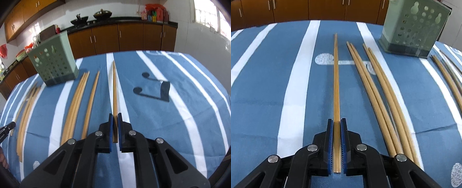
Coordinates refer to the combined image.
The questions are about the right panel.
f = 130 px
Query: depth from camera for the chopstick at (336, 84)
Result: 6.3 inches.
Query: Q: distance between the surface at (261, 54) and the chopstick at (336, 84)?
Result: 6.6 inches.
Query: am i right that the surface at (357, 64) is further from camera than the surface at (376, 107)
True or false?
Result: True.
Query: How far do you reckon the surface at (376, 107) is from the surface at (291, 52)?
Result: 6.8 inches.
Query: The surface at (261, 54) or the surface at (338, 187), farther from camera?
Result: The surface at (261, 54).
